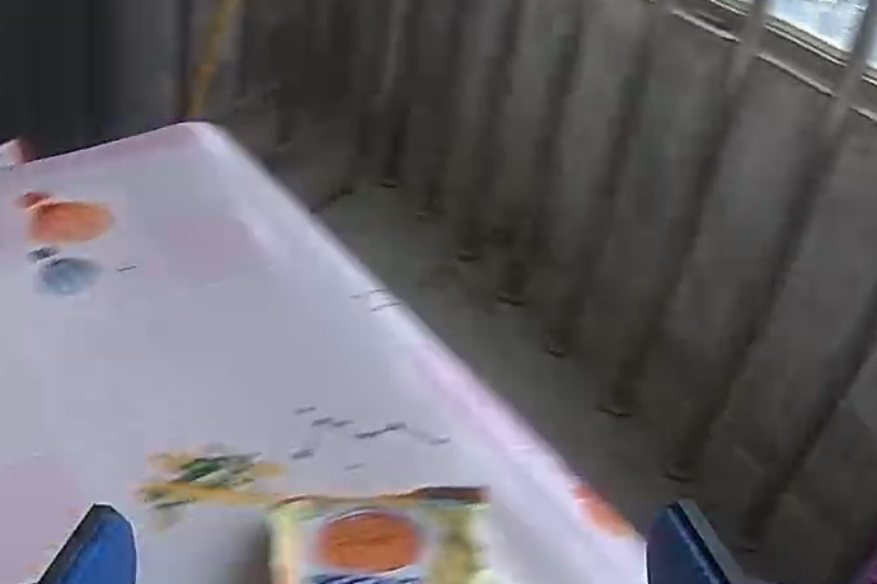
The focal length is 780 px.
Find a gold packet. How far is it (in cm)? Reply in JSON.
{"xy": [359, 569], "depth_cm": 29.3}
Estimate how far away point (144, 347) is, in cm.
43.5
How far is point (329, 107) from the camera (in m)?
1.630
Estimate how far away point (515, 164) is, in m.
1.345
